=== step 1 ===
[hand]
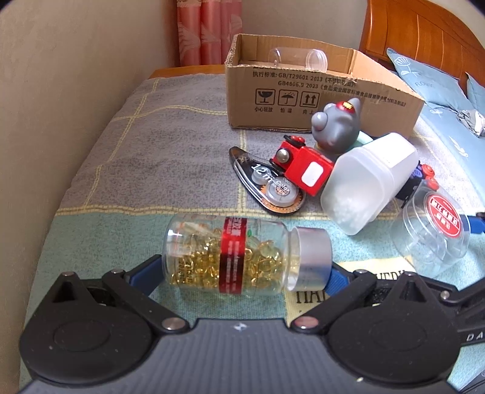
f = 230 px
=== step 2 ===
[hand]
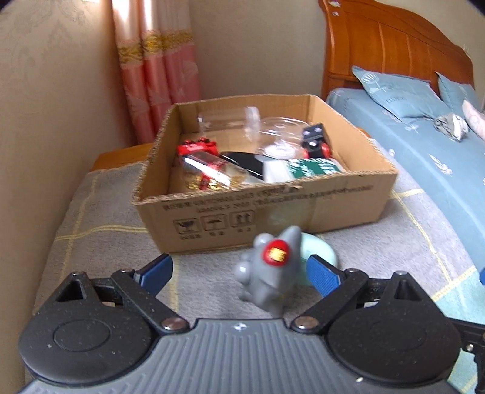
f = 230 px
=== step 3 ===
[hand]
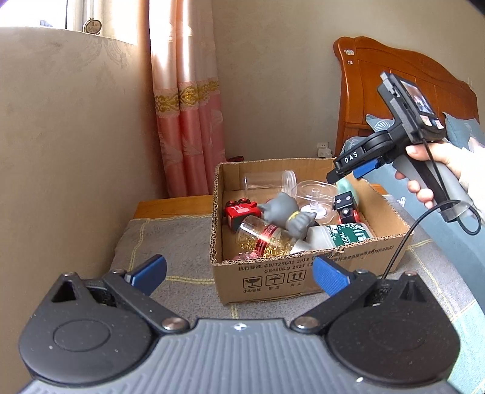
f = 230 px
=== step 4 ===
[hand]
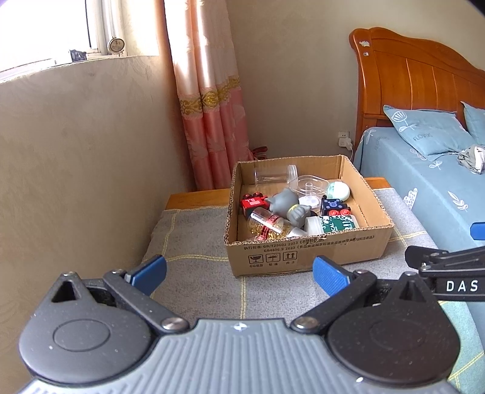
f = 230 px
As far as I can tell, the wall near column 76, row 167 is 0.250 m from the camera.
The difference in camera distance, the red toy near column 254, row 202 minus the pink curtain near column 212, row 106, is -0.220 m.
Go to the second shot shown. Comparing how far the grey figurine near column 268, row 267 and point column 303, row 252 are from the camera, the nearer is the grey figurine near column 268, row 267.
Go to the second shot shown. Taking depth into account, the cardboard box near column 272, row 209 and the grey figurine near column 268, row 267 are 0.067 m apart.
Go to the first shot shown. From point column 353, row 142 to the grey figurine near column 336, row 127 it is 0.024 m.
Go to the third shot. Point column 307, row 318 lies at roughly 0.061 m from the camera.
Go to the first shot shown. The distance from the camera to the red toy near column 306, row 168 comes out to 0.164 m.
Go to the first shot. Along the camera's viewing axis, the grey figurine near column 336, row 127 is 0.163 m out.
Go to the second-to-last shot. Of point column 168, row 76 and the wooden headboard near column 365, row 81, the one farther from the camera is the wooden headboard near column 365, row 81.
